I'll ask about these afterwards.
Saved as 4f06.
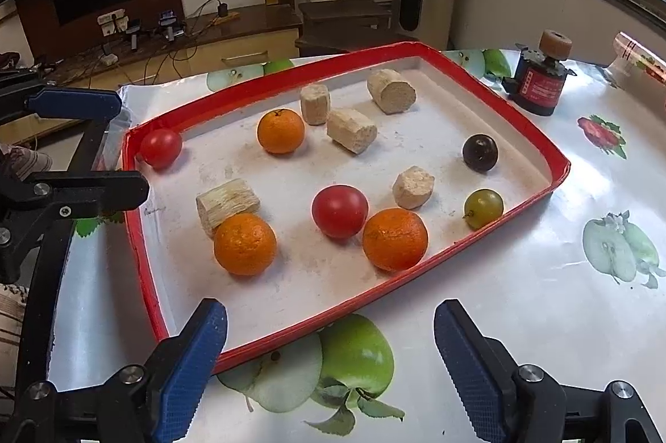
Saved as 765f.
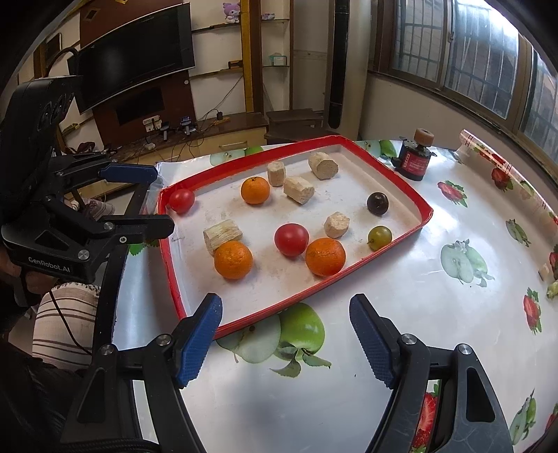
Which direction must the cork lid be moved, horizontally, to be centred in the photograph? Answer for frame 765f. Left.
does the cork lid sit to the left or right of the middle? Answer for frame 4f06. Right.
